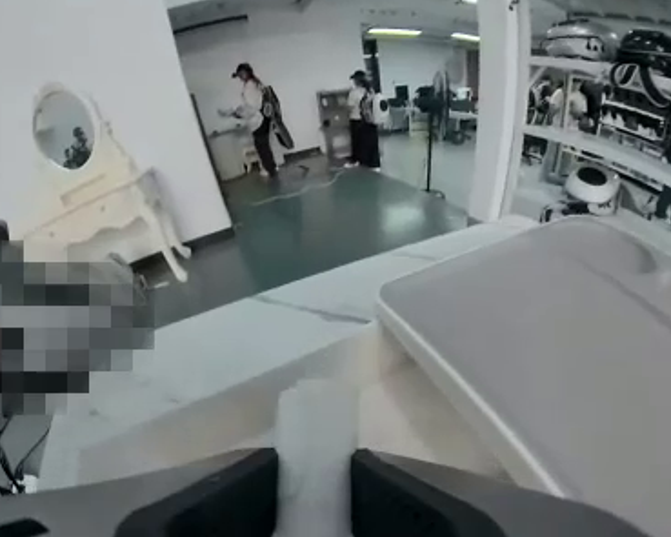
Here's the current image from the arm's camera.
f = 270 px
> Between pixel (86, 175) and pixel (360, 335), what's closest to the camera?
pixel (360, 335)
> Between pixel (177, 244) and pixel (377, 206), what's closest to the camera?
pixel (177, 244)
> Between pixel (213, 117) and pixel (553, 188), what's closest to the camera?
pixel (553, 188)
> For this image, determine the depth of pixel (220, 106). Answer in m.
approximately 3.98 metres
> Distance, pixel (377, 206) to pixel (553, 188) in m?
approximately 1.45 metres
> Distance of pixel (86, 175) relative to pixel (220, 106) in m?
approximately 3.14 metres
> distance pixel (177, 244) and pixel (213, 117)
Answer in m.
approximately 3.07 metres
